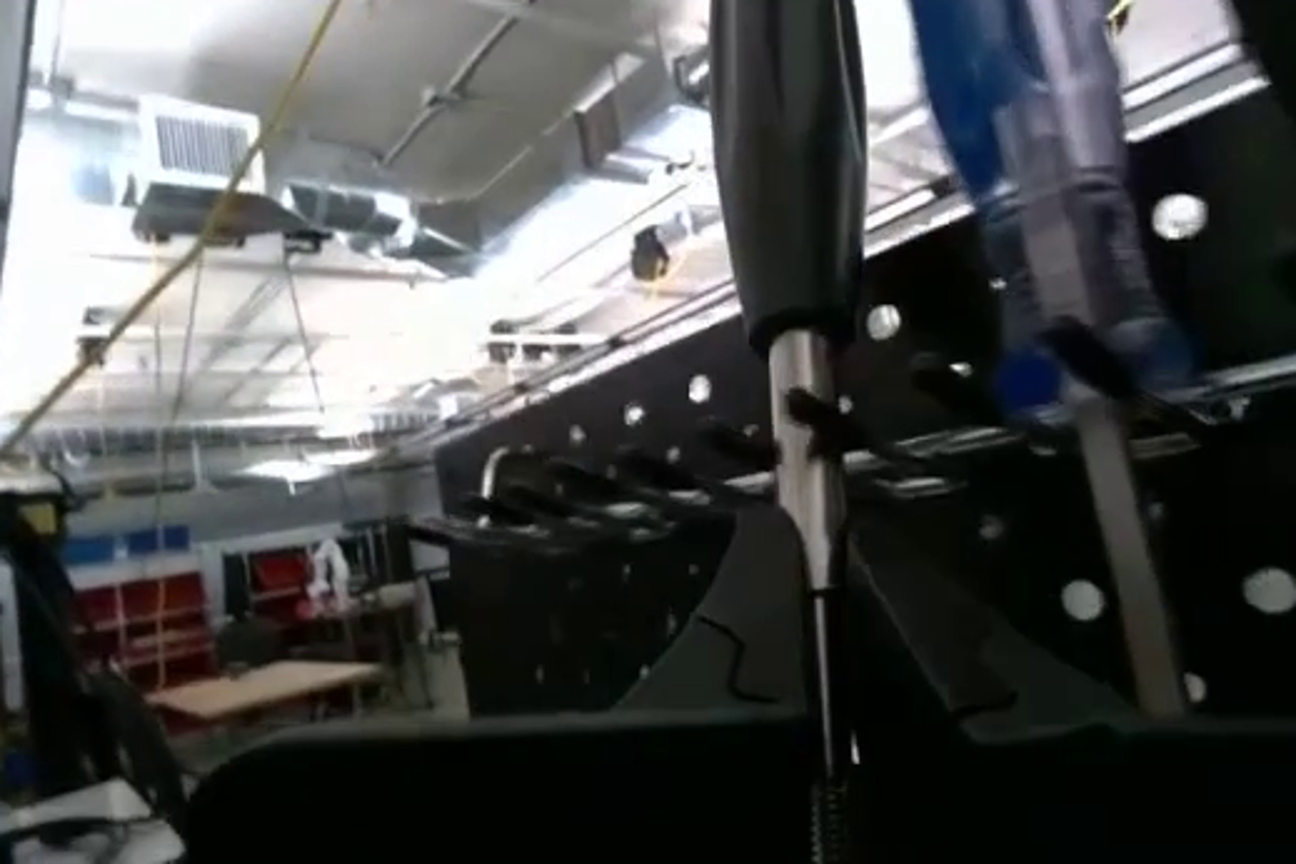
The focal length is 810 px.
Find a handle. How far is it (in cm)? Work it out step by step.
Location: (785, 41)
Opposite edges: (718, 161), (866, 157)
Size in the image = sqrt((866 - 718)**2 + (161 - 157)**2) = 148 px
Physical size ~ 2.1 cm
Depth = focal length * physical size / size in the image = 810 * 2.1 / 148 = 11.5 cm
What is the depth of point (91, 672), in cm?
89.5
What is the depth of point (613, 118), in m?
2.306
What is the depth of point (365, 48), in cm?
204.2
